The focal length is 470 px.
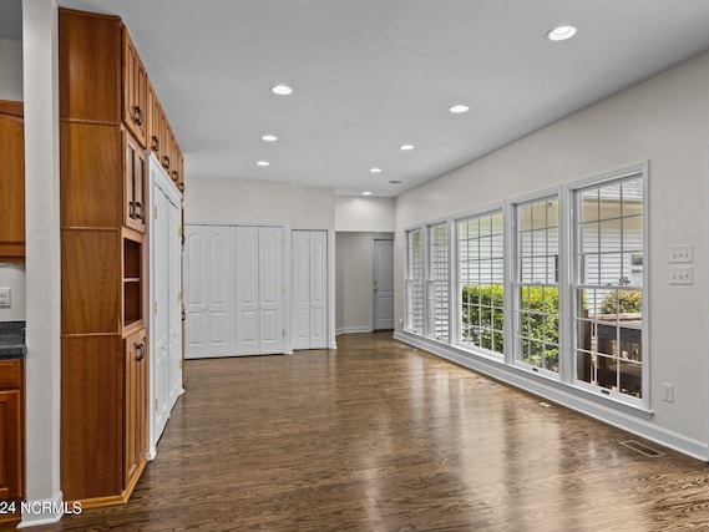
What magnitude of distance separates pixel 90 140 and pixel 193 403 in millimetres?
2877

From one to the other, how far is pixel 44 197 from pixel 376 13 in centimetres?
202

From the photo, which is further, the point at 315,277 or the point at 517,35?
the point at 315,277

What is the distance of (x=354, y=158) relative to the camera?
5944 mm

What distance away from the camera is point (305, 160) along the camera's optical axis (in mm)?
5971

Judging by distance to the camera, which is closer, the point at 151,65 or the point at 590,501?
the point at 590,501

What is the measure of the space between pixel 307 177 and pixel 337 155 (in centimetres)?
138

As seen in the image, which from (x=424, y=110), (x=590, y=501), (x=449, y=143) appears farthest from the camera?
(x=449, y=143)

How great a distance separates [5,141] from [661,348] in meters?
4.50

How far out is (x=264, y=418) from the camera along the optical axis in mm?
4155

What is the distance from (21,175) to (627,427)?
4.54m

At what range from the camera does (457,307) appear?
6761 millimetres

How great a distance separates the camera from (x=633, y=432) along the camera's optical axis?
3617mm

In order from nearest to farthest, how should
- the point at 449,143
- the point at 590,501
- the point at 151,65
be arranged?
1. the point at 590,501
2. the point at 151,65
3. the point at 449,143

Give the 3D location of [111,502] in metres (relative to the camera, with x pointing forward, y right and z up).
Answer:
(2.62, -1.33, -1.30)

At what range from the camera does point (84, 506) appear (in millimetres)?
2580

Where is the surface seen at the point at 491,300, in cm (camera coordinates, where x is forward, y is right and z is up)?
(591, 174, -44)

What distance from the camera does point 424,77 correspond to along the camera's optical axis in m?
3.47

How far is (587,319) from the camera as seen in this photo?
4.21 m

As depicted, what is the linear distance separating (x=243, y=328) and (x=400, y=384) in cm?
290

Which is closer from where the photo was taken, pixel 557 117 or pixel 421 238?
pixel 557 117

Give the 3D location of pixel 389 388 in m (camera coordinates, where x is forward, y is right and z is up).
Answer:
(5.14, 0.38, -1.34)

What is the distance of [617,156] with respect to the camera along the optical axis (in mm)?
3769
